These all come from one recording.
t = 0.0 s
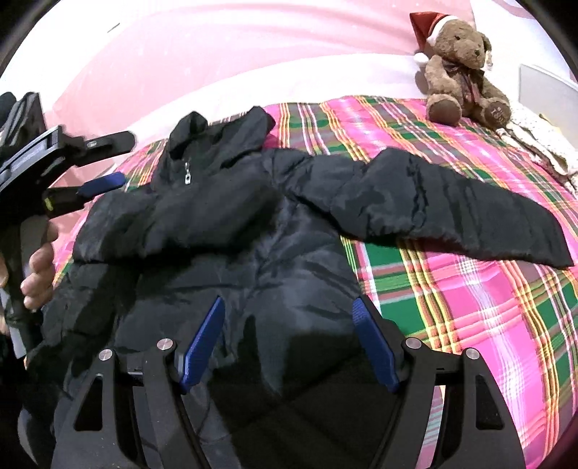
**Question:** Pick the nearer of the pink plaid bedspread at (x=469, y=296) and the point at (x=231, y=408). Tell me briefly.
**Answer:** I'd say the point at (x=231, y=408).

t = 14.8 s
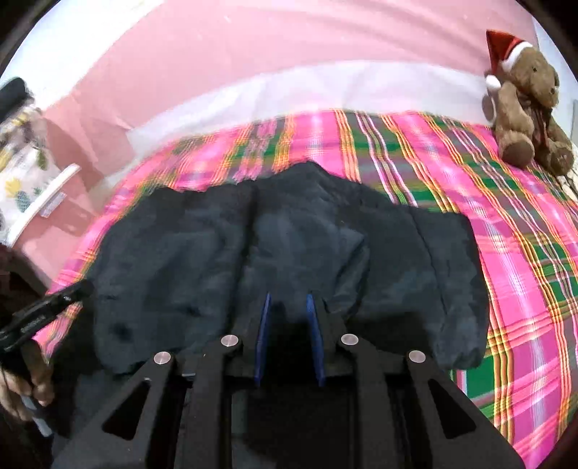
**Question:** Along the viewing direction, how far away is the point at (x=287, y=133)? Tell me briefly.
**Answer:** Depth: 523 millimeters.

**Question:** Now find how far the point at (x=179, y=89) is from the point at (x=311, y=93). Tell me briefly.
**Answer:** Straight line: 452 millimeters.

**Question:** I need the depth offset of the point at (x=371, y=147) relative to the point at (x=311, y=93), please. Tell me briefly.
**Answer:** Depth difference is -130 millimeters.

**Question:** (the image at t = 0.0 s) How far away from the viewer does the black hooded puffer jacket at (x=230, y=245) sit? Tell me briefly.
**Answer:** That's 217 millimeters.

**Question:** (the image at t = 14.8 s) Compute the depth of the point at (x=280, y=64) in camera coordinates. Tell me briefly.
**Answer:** Estimated at 490 millimeters.

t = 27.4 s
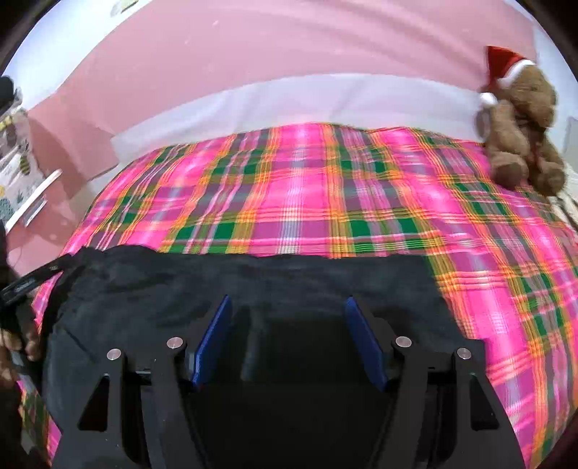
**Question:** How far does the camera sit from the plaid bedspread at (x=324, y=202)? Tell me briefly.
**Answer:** Somewhere near 355 millimeters.

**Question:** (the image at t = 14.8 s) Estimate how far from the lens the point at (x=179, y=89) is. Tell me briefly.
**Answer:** Close to 565 millimeters.

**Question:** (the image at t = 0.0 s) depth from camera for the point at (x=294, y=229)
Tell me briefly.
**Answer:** The camera is 218 millimeters from the point at (x=294, y=229).

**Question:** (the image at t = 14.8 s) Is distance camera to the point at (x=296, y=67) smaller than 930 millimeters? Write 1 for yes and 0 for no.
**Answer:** 1

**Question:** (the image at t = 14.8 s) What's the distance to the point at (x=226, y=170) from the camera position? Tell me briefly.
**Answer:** 455 millimeters, roughly.

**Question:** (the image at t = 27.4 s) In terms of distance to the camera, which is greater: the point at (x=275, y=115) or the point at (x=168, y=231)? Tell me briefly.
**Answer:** The farther one is the point at (x=275, y=115).

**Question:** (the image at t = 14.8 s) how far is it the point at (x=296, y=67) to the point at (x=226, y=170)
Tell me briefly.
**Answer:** It's about 380 millimeters.

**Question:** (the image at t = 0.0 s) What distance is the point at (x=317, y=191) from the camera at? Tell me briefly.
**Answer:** I'd estimate 243 millimeters.

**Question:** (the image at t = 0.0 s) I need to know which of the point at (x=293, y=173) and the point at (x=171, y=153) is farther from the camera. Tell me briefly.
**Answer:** The point at (x=171, y=153) is farther.

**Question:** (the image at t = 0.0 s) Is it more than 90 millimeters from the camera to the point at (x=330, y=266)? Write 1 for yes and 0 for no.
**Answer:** 1

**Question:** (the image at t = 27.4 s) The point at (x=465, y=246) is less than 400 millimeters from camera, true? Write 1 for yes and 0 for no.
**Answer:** 1

